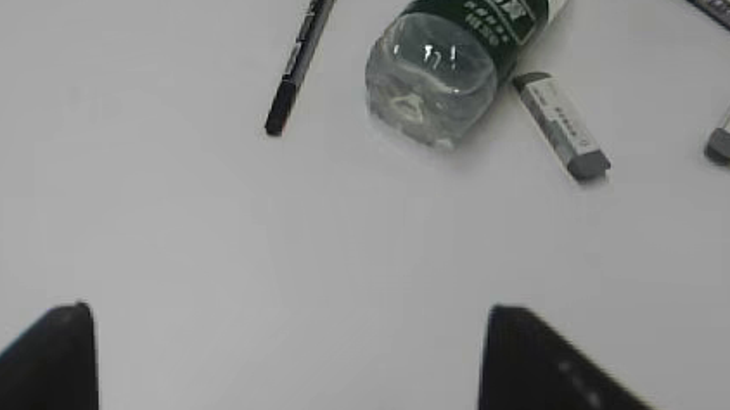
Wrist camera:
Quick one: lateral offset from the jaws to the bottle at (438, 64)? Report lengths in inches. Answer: right: 2.8 inches
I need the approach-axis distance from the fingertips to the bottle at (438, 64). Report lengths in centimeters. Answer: approx. 26.3 centimeters
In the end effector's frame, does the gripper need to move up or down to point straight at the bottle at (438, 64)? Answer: down
